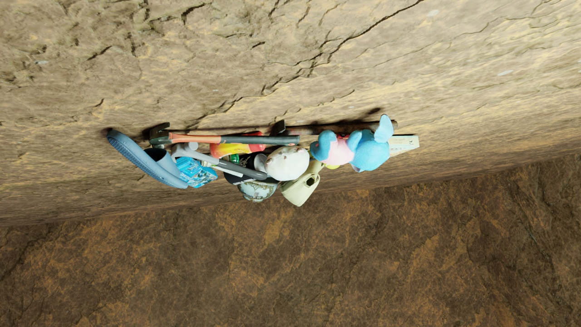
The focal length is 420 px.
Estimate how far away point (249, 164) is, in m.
1.277
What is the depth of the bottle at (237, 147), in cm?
103.0
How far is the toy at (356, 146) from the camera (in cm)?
100.9
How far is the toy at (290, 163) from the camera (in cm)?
126.1
